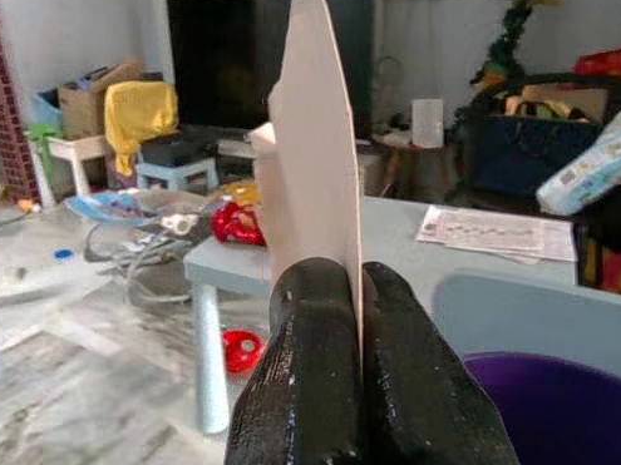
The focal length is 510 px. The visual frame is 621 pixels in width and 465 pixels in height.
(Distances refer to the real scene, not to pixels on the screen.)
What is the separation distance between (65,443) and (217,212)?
0.648 meters

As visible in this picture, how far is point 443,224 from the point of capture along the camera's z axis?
3.681ft

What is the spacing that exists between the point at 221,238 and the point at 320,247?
949mm

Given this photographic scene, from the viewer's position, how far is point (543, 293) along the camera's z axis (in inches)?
21.14

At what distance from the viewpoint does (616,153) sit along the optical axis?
48.47 inches

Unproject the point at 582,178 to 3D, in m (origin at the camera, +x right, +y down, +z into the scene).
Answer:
(0.682, -0.135, 1.279)

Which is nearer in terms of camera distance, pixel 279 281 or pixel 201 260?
pixel 279 281

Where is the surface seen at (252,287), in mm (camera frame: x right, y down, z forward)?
(-107, 102, 941)

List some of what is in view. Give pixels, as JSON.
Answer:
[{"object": "thin card", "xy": [316, 157]}]

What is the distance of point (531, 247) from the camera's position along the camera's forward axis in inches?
39.93

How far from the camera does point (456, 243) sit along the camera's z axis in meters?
1.037

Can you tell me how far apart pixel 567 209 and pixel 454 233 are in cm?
44.3

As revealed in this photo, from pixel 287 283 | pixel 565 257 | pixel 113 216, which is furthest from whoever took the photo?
pixel 113 216

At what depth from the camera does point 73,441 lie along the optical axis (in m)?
1.153

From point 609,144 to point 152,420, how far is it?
129.8 cm

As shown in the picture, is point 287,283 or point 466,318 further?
point 466,318

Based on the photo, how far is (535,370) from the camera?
19.65 inches

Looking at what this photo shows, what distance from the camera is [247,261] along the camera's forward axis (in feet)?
3.224
